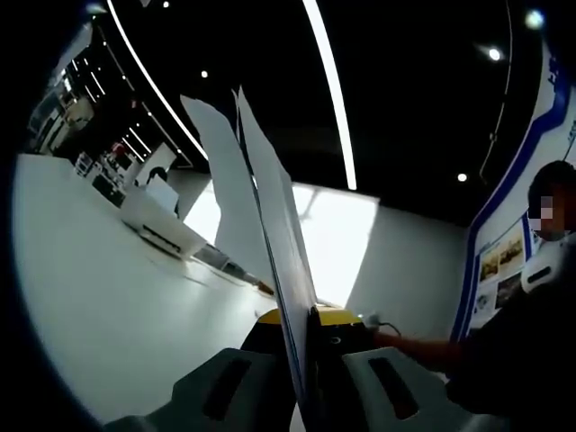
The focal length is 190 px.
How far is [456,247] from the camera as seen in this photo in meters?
2.078

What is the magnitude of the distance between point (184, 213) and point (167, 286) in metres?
4.807

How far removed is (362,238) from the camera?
8.690ft

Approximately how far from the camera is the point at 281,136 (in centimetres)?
291.1

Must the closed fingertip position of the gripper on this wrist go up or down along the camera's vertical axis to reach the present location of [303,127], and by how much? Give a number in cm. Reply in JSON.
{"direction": "up", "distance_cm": 136.1}

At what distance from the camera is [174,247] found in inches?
28.40

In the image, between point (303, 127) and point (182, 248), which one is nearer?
point (182, 248)

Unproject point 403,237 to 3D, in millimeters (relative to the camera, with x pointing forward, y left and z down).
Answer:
(2457, -1420, 305)

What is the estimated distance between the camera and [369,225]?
2.714m

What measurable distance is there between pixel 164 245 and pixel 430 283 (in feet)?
8.979

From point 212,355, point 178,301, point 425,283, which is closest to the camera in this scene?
point 212,355

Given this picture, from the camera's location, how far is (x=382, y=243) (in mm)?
2513

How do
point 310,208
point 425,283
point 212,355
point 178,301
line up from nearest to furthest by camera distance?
1. point 212,355
2. point 178,301
3. point 425,283
4. point 310,208

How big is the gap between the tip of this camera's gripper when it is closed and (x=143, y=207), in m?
0.725

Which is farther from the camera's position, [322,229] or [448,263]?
[322,229]

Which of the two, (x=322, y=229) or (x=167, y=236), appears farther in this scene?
(x=322, y=229)

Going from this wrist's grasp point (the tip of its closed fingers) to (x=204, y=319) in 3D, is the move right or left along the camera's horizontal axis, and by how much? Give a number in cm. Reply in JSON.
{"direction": "left", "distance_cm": 16.8}

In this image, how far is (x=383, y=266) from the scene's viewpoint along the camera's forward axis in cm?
234.1

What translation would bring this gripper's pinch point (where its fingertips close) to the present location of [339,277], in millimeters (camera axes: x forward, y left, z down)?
(2320, -476, 782)

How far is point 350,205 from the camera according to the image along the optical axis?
2.984 meters

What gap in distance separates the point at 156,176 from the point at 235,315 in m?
0.861

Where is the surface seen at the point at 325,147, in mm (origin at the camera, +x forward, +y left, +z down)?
(2782, -319, -1055)

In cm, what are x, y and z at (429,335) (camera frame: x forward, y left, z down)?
(162.8, -155.9, 148.8)

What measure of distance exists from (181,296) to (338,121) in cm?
205.5

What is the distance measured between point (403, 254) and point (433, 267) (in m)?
0.491

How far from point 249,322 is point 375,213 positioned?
8.860 feet

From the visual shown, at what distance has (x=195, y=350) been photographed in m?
0.144
